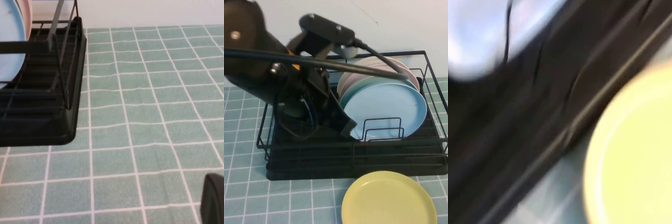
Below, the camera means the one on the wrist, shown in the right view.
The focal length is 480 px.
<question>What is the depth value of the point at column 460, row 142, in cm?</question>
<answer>Depth: 38.2 cm.</answer>
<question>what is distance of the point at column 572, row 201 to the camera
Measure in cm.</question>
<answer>The camera is 39.1 cm from the point at column 572, row 201.</answer>
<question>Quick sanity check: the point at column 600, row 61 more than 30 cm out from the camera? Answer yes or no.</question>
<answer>yes</answer>
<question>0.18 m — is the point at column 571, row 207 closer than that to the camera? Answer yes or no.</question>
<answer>no</answer>
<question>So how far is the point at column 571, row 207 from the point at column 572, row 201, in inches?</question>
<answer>approx 0.2 in</answer>
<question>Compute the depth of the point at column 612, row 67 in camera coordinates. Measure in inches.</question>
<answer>Roughly 15.7 in from the viewpoint.</answer>
